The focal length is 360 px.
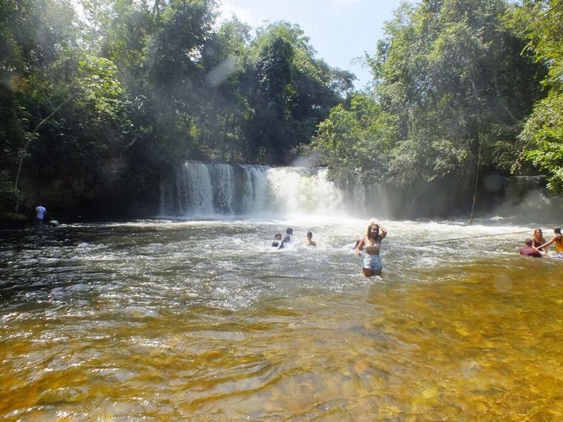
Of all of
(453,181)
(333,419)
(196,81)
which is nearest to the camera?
(333,419)

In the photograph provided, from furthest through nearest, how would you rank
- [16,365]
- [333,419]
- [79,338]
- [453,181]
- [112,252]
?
[453,181], [112,252], [79,338], [16,365], [333,419]

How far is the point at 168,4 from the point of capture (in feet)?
82.7

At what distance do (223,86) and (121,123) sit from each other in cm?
1041

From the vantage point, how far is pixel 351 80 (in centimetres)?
5344

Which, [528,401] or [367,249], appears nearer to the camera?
[528,401]

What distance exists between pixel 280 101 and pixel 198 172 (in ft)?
55.1

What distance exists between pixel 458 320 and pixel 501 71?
66.3ft

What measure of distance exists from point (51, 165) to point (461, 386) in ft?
64.8

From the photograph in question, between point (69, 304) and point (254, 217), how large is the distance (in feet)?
58.4

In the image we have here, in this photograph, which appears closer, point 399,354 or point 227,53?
point 399,354

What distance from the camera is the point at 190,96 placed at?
1046 inches

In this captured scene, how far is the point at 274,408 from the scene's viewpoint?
2.67 metres

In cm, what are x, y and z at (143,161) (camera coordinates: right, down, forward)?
(-882, -316, 2249)

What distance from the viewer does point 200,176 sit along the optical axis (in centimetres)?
2383

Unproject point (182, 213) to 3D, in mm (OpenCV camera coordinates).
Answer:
(-6531, 134, 23250)

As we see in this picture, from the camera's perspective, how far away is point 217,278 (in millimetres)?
6678

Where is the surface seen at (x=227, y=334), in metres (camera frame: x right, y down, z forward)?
(-0.61, 1.40, 4.03)

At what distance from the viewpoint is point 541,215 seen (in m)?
19.3

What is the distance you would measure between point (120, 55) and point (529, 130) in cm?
2354

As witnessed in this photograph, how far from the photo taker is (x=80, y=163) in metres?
17.9

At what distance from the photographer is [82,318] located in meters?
4.44

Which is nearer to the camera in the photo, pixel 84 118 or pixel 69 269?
pixel 69 269
